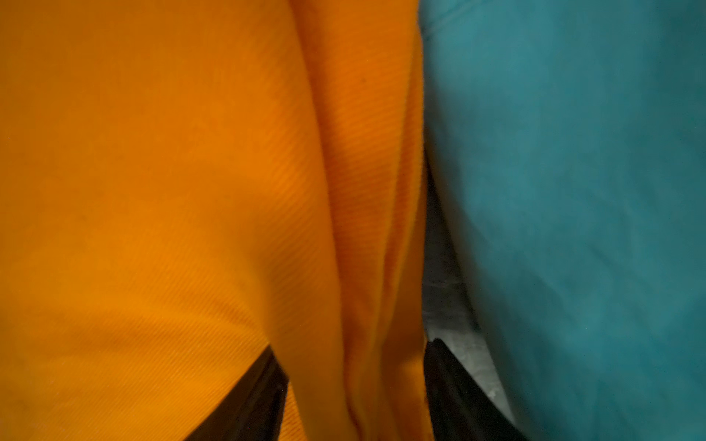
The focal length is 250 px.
Distance from the claw tips to the teal pants at (x=572, y=190) is estimated at 8.5 centimetres.
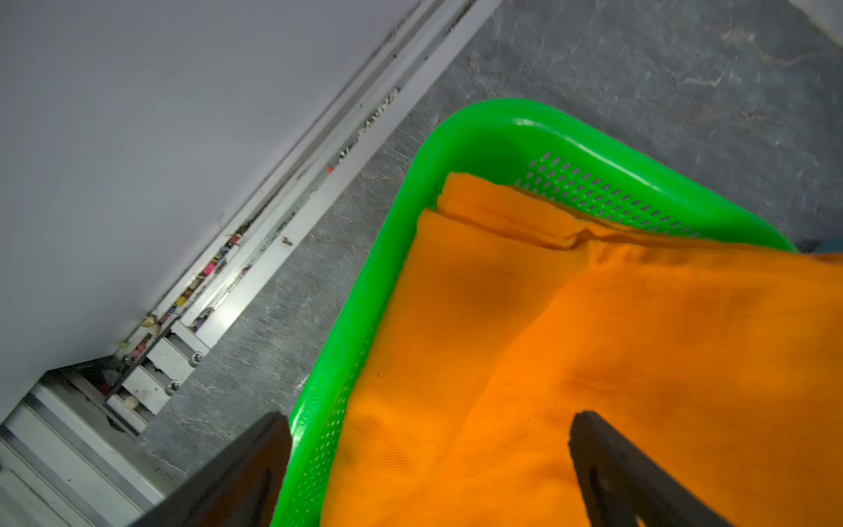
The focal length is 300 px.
Distance from the claw tips to the pants at (x=594, y=342) is estimated at 15.1 centimetres.
